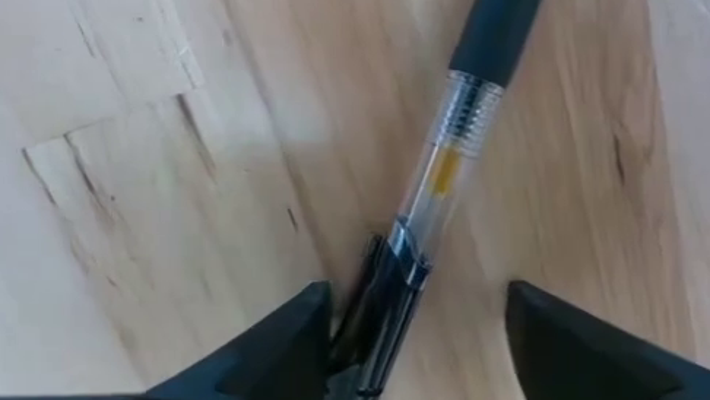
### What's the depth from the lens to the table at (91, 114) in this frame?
It's 8.8 centimeters away.

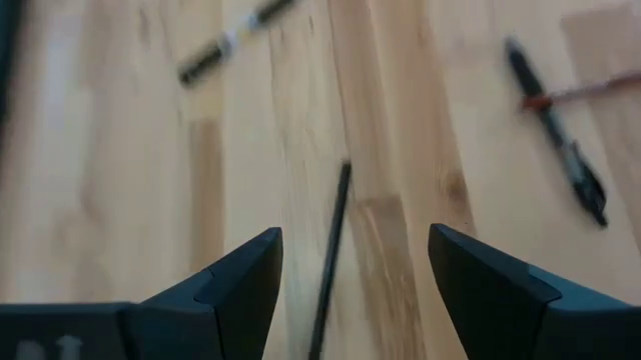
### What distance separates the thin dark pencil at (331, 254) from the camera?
Its depth is about 22.4 centimeters.

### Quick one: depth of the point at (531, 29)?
Maybe 24.0 centimeters.

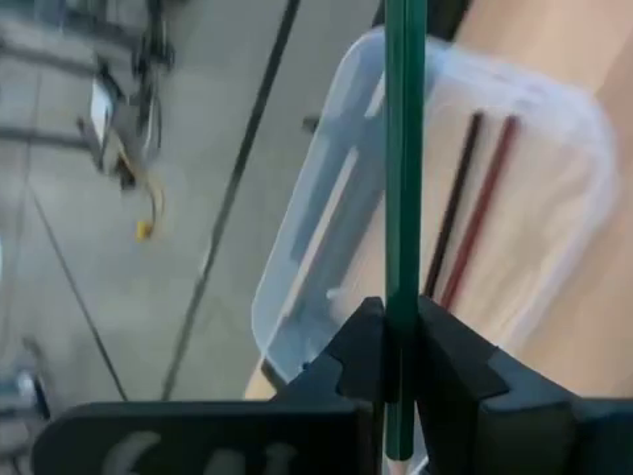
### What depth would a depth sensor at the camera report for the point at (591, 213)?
The point at (591, 213) sits about 20.9 centimeters away.

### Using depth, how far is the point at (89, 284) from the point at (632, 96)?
Roughly 345.5 centimeters in a straight line.

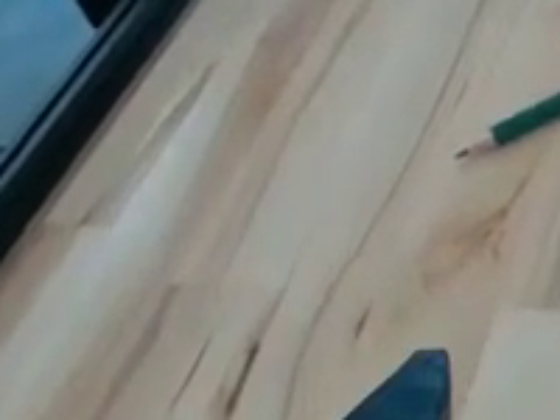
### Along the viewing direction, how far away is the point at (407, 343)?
That's 28.4 centimeters.

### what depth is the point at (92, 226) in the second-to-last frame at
311.7 centimeters, roughly.

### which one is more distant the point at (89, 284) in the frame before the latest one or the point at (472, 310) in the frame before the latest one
Farther: the point at (89, 284) in the frame before the latest one

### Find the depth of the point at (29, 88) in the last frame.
Roughly 247.0 centimeters.

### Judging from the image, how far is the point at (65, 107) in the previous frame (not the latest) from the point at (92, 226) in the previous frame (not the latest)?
About 84.6 centimeters.

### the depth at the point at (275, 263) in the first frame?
About 9.0 centimeters from the camera.

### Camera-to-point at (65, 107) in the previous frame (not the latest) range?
It's 312.2 centimeters away.

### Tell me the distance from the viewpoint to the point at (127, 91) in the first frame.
About 8.4 centimeters from the camera.

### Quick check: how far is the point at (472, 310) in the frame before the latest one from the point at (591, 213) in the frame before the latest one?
I'd say 8.8 centimeters.

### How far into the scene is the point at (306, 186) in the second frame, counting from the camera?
It's about 24.0 centimeters away.

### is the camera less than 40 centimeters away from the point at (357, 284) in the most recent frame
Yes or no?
Yes.

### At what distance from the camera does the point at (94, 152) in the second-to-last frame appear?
Close to 287.1 centimeters.

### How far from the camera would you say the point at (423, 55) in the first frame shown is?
7.9 centimeters or so.

